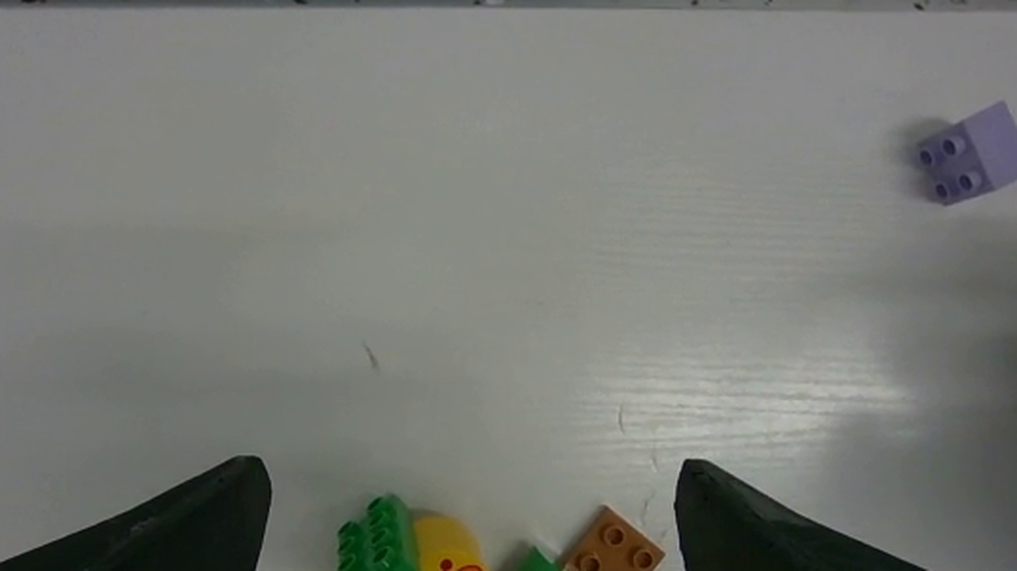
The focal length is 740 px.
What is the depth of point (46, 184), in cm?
31.5
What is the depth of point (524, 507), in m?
0.32
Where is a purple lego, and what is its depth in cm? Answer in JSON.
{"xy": [978, 154], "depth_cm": 29.2}
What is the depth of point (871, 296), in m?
0.32
